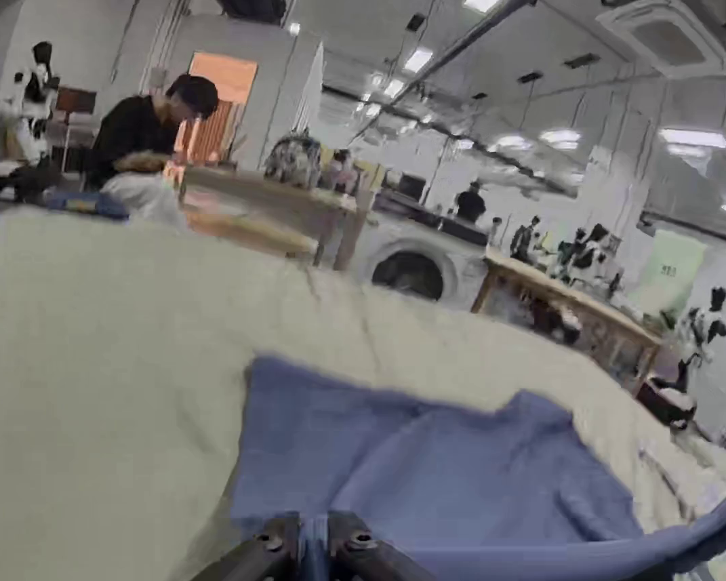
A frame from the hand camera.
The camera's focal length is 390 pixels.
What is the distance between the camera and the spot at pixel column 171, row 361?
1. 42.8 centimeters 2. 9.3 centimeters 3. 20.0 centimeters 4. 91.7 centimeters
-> 1
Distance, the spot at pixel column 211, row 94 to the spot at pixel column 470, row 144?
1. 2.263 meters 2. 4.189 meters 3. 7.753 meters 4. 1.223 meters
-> 3
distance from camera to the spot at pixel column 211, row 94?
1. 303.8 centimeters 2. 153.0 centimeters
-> 2
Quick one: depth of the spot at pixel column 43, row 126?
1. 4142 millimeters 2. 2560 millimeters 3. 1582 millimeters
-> 2
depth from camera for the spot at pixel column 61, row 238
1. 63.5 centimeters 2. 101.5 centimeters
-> 1
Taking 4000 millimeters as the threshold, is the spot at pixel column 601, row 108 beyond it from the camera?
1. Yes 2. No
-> 1
